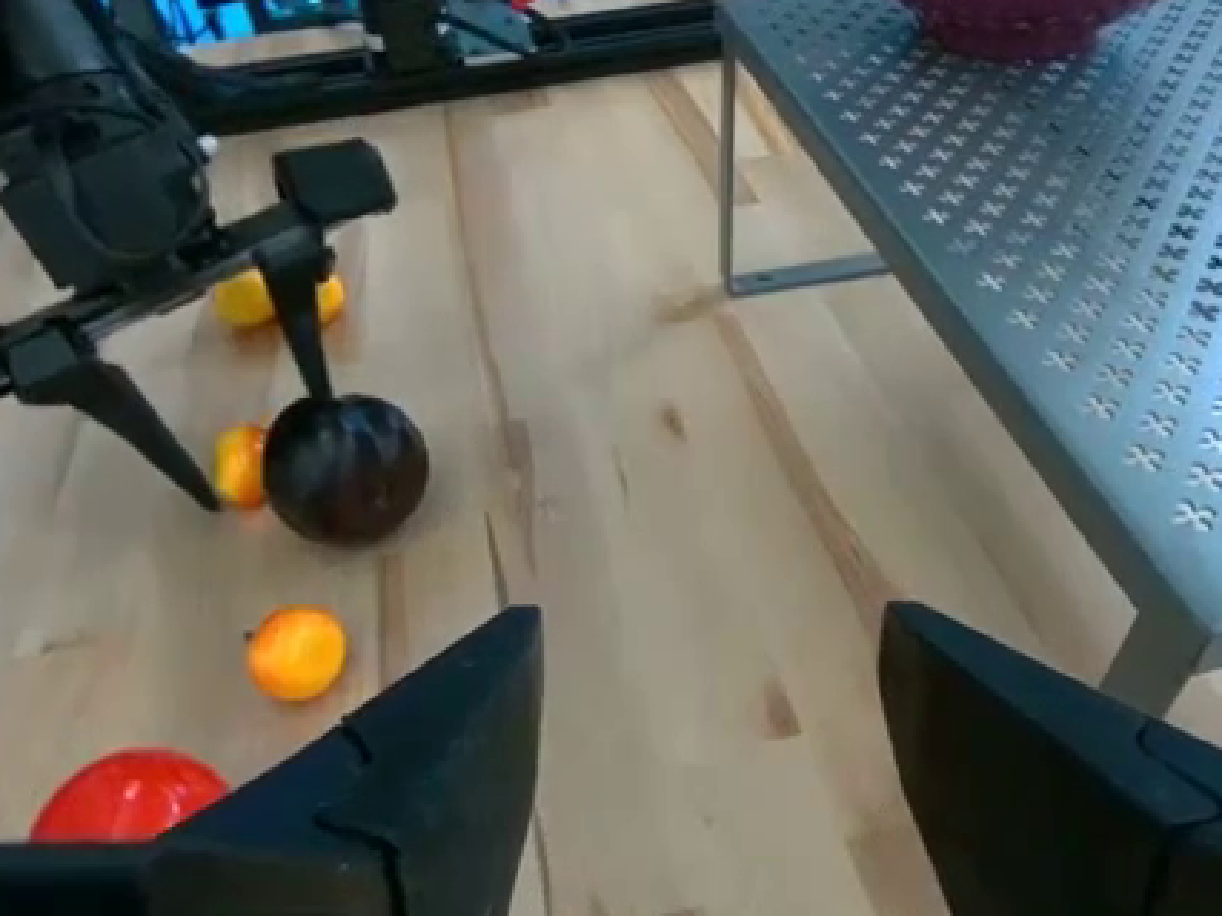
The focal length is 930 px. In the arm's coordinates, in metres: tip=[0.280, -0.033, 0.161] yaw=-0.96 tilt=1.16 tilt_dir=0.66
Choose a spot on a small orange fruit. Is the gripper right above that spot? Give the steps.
Small orange fruit: pixel (296, 645)
Going straight down, the gripper lands: below the picture
Offset right in the picture: about -0.139 m
Offset up in the picture: about 0.118 m
Picture right, in the arm's axes = (cos(yaw), sin(yaw)) = (cos(-0.96), sin(-0.96)) = (0.574, -0.819)
Picture up, in the arm's axes = (-sin(yaw), cos(yaw)) = (0.819, 0.574)
Move = offset right * picture right + offset up * picture up = -0.139 * (0.574, -0.819) + 0.118 * (0.819, 0.574) = (0.017, 0.182) m
New position = tip + move = (0.280, -0.033) + (0.017, 0.182) = (0.297, 0.149) m
Distance to move = sqrt(0.017^2 + 0.182^2) = 0.183 m
Lined up (within 0.02 m)? 0.183 >= 0.02, so no
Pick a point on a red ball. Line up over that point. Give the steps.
Red ball: pixel (138, 791)
Going straight down, the gripper lands: below the picture
Offset right in the picture: about -0.160 m
Offset up in the picture: about 0.057 m
Picture right, in the arm's axes = (cos(yaw), sin(yaw)) = (cos(-0.96), sin(-0.96)) = (0.574, -0.819)
Picture up, in the arm's axes = (-sin(yaw), cos(yaw)) = (0.819, 0.574)
Move = offset right * picture right + offset up * picture up = -0.160 * (0.574, -0.819) + 0.057 * (0.819, 0.574) = (-0.045, 0.164) m
New position = tip + move = (0.280, -0.033) + (-0.045, 0.164) = (0.235, 0.131) m
Distance to move = sqrt((-0.045)^2 + 0.164^2) = 0.170 m
Lined up already (within 0.02 m)? 0.170 >= 0.02, so no
